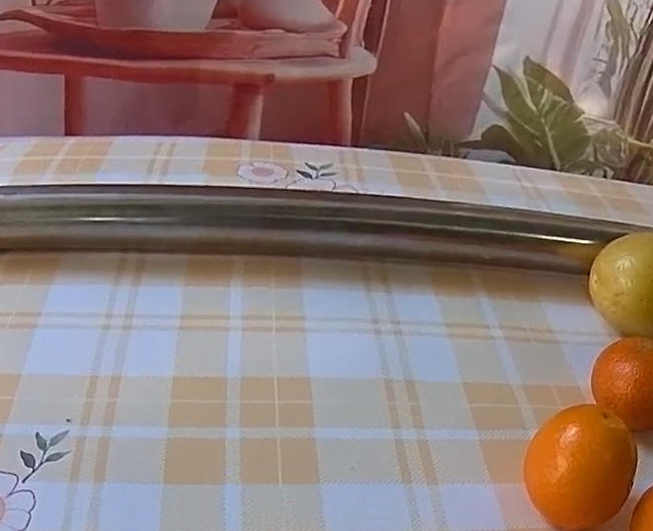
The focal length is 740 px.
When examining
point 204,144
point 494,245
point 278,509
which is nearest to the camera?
point 278,509

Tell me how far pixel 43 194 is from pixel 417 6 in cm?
53.7

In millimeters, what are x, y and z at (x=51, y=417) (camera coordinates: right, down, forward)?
(-92, 46, 230)

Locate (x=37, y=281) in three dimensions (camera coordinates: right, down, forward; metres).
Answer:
(-0.120, 0.002, 0.290)

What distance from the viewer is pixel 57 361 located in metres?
0.25

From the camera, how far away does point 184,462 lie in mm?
219

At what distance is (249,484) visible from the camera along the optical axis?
0.21 metres

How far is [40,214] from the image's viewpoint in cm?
29.8

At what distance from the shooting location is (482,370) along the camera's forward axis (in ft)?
0.88

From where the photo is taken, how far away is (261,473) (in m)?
0.22

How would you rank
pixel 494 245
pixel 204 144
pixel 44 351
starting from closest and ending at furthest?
pixel 44 351 < pixel 494 245 < pixel 204 144

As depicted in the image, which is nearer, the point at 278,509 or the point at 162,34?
the point at 278,509

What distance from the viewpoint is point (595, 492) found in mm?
193

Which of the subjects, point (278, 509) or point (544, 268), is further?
point (544, 268)

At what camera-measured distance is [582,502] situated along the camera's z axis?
0.19m

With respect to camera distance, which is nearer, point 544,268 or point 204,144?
point 544,268

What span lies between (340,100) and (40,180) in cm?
46.4

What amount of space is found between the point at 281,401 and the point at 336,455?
0.095 feet

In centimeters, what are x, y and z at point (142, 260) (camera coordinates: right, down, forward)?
(-7.8, -0.4, 30.8)

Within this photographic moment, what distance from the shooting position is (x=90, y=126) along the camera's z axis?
80.0cm

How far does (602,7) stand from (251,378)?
642mm

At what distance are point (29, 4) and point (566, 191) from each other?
603mm

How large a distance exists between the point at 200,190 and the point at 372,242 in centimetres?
7.7
